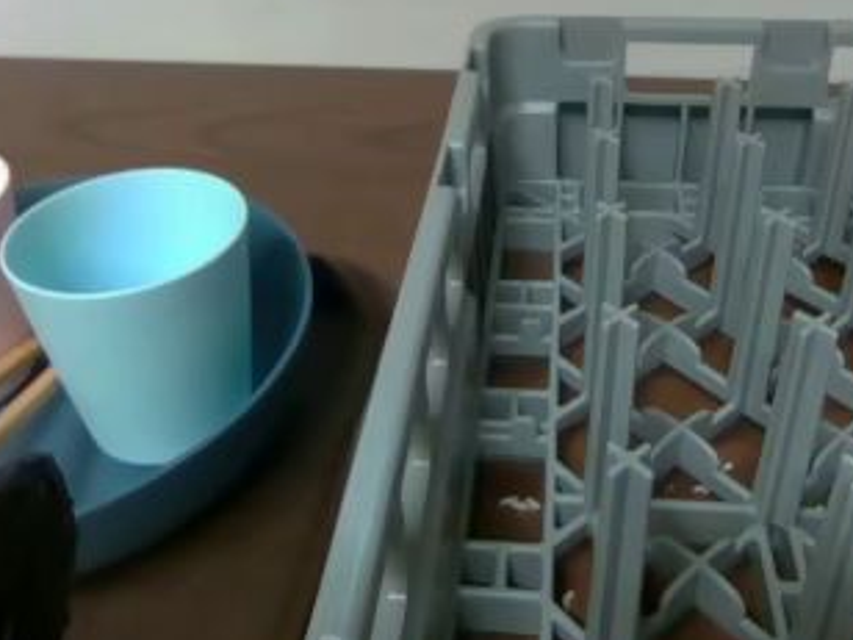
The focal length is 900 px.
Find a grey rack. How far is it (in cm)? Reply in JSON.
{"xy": [627, 336], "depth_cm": 24.7}
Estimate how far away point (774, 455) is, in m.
0.263
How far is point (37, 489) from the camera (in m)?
0.091
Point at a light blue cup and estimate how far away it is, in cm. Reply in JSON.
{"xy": [123, 256], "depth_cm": 31.6}
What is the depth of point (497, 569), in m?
0.265
